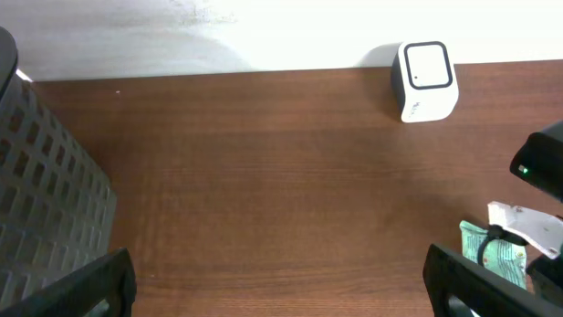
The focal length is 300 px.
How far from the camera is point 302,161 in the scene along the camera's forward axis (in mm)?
518

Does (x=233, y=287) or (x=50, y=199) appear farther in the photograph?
(x=233, y=287)

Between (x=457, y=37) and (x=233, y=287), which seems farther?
(x=457, y=37)

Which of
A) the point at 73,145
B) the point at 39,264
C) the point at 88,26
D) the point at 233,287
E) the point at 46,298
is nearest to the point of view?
the point at 46,298

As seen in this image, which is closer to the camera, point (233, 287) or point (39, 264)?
point (39, 264)

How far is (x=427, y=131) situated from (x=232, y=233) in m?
0.385

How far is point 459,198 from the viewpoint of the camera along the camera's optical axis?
18.50 inches

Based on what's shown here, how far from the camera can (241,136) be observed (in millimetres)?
549

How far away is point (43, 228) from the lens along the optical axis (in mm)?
313

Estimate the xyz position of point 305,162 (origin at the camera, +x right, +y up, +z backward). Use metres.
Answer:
(0.041, -0.006, -0.516)

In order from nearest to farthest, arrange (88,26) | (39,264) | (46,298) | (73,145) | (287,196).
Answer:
(46,298), (39,264), (73,145), (287,196), (88,26)

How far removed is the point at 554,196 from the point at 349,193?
25.2 cm

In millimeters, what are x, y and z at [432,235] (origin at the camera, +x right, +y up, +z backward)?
(229, -116, -445)

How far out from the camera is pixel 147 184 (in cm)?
51.1

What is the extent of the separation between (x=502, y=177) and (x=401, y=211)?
0.183 m

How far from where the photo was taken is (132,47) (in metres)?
0.576

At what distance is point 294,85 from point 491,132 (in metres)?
0.372

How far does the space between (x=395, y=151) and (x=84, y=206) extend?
48.5cm

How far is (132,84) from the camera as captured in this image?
0.627 m

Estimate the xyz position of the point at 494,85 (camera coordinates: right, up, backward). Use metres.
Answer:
(0.417, 0.143, -0.575)

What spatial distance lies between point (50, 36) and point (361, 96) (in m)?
0.606

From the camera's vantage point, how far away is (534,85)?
1.869ft

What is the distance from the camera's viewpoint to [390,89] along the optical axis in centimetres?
58.2
